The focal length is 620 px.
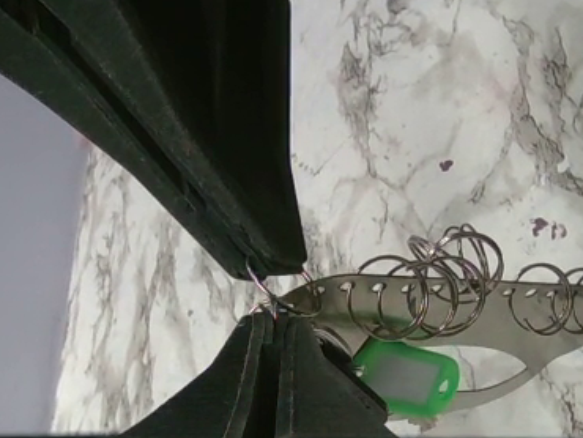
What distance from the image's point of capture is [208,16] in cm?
15.7

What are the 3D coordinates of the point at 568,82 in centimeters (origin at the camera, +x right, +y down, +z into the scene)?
(14.8, -7.3, 33.0)

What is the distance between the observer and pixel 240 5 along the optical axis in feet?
0.545

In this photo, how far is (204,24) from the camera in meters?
0.156

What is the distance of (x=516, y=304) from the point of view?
193 mm

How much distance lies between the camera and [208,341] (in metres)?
0.510

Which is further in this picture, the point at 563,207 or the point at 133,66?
the point at 563,207

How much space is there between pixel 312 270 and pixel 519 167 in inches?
6.44

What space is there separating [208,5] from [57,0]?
3.9cm

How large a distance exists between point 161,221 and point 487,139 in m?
0.386

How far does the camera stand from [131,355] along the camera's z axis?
23.92 inches

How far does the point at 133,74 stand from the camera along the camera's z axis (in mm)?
137

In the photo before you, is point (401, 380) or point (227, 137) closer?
point (227, 137)

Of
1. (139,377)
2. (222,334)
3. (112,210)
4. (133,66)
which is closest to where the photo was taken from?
(133,66)

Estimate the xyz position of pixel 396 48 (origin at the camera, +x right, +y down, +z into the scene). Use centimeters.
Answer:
(7.5, -12.2, 44.9)

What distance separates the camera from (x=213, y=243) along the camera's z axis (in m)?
0.154

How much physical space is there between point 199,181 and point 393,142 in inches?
11.42

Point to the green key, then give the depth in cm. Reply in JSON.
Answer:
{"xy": [408, 378], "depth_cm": 18.1}
